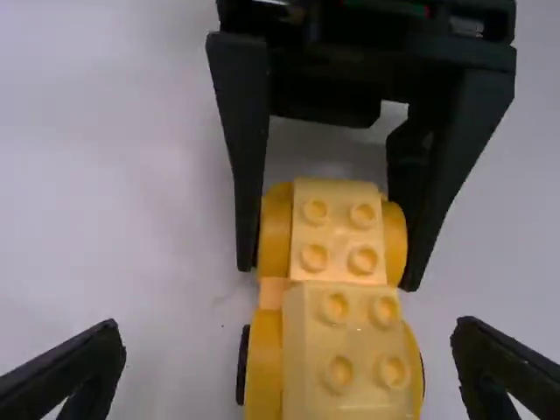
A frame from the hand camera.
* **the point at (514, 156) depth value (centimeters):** 19.5
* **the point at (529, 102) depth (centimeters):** 21.4
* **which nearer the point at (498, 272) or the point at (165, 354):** point at (165, 354)
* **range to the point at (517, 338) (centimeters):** 15.0
